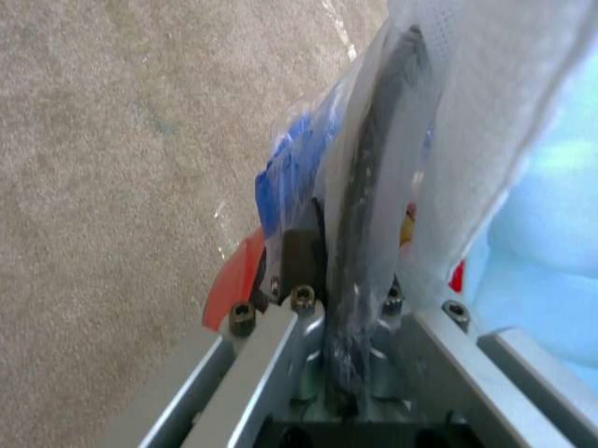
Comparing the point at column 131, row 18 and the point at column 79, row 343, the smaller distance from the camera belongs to the point at column 79, row 343.
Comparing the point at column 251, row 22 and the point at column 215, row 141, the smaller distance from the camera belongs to the point at column 215, row 141.
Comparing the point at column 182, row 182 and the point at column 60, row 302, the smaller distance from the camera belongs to the point at column 60, row 302.
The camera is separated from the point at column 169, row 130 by 18.3 inches.
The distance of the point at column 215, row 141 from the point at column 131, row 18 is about 7.6 inches.
